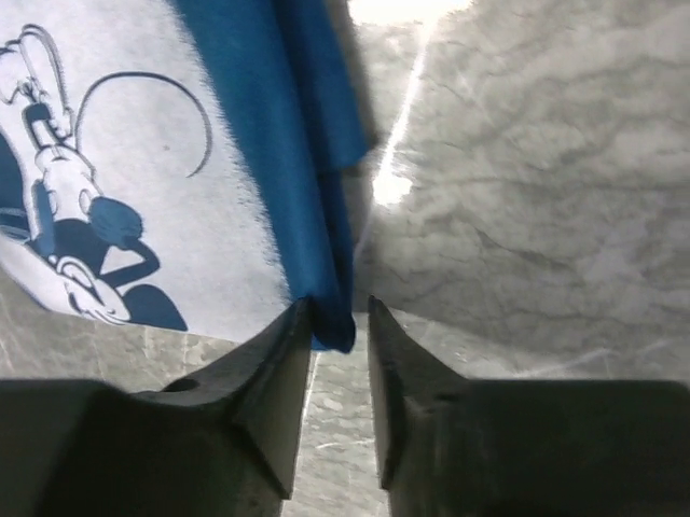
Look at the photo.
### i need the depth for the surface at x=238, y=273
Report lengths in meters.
0.161

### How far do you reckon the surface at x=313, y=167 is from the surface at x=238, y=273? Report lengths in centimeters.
5.6

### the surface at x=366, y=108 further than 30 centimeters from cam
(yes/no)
no

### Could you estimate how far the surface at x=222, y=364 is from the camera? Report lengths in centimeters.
8.9

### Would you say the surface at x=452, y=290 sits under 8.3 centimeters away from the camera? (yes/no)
no

